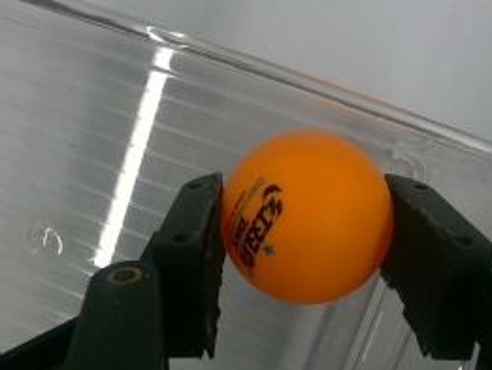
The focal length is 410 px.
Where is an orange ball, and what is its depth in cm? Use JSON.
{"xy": [308, 204], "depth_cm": 7.4}
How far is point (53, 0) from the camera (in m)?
0.155
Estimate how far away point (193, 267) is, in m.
0.070
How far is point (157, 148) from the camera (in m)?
0.157
